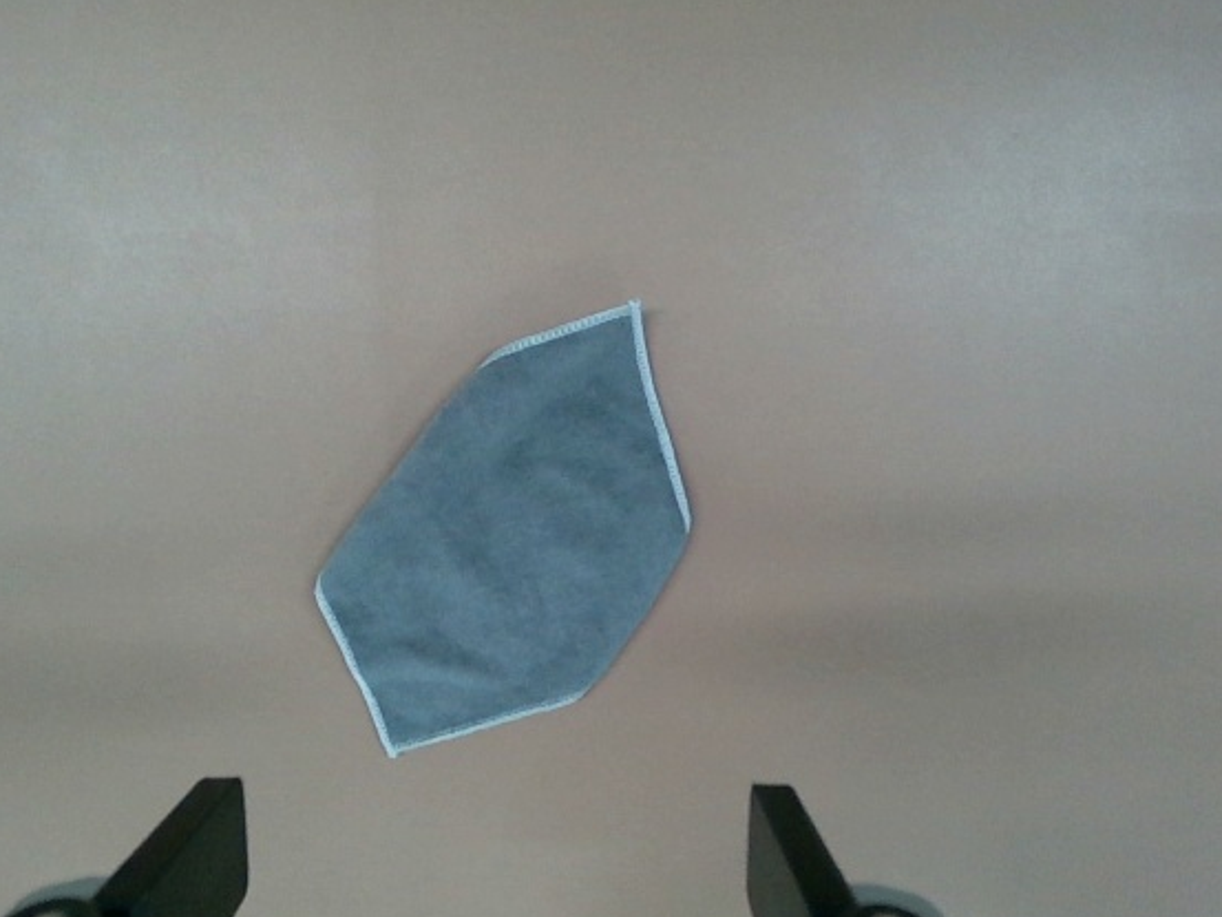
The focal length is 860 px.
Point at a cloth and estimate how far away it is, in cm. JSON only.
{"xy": [491, 584], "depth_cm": 54.9}
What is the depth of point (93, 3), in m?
0.49
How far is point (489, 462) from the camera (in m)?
0.54
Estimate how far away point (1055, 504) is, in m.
0.54
